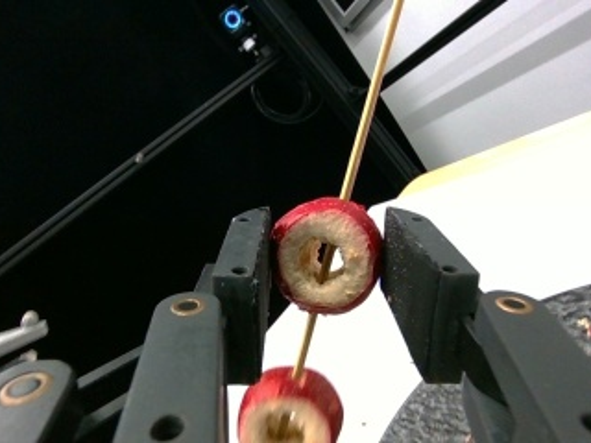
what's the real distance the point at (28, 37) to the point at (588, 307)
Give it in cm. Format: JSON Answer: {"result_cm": 146.1}
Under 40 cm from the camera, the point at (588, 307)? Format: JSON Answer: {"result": true}
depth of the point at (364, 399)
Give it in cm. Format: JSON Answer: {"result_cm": 27.7}
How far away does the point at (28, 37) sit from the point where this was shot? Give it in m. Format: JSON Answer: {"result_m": 1.164}
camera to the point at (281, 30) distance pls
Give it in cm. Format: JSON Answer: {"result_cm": 145.1}
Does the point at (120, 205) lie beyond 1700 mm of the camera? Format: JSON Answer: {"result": false}
